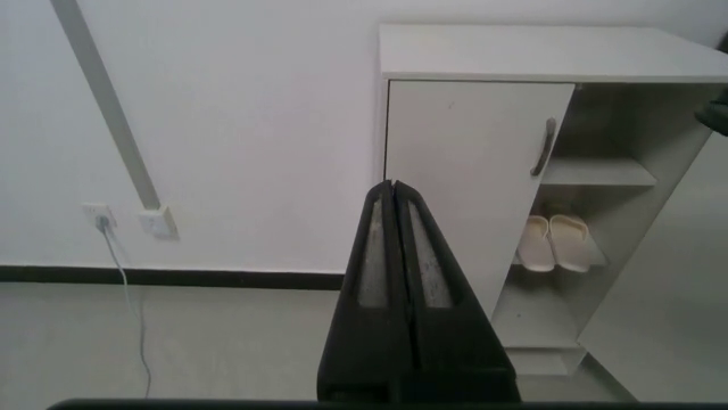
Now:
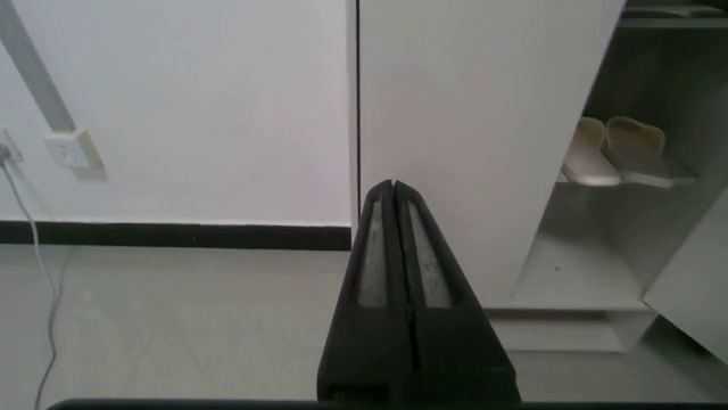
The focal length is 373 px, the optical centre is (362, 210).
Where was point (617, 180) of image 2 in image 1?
[551, 266]
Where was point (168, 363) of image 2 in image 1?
[234, 383]
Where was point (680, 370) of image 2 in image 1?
[608, 387]
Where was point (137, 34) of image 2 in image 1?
[216, 149]
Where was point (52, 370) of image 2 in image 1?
[150, 387]
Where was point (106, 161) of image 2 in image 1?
[181, 228]
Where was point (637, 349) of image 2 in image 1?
[577, 374]
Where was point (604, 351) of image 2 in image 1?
[554, 373]
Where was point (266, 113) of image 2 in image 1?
[306, 198]
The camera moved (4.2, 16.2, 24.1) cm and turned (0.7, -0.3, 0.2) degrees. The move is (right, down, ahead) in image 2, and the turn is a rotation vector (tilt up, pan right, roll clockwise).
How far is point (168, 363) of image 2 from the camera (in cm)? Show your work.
Same point in image 1: (234, 383)
Lens distortion: small
Corrected for the turn = (234, 383) rotated by (-0.7, 0.3, -0.2) degrees = (236, 389)
Parallax in x = 236 - 168 = 68 px
Pixels from centre = 236 - 362 = -126 px
Depth = (focal length * move right - pixels from centre * move ahead) / parallax = (373 * 4.2 - (-126) * 24.1) / 68 = (1566.6 - (-3036.6)) / 68 = 4603.2 / 68 = 67.7 cm
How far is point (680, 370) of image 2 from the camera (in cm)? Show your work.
Same point in image 1: (608, 387)
Lens distortion: small
Corrected for the turn = (608, 387) rotated by (-0.7, 0.3, -0.2) degrees = (613, 392)
Parallax in x = 613 - 680 = -67 px
Pixels from centre = 613 - 362 = 251 px
Depth = (focal length * move right - pixels from centre * move ahead) / parallax = (373 * 4.2 - 251 * 24.1) / (-67) = (1566.6 - 6049.1) / (-67) = -4482.5 / (-67) = 66.9 cm
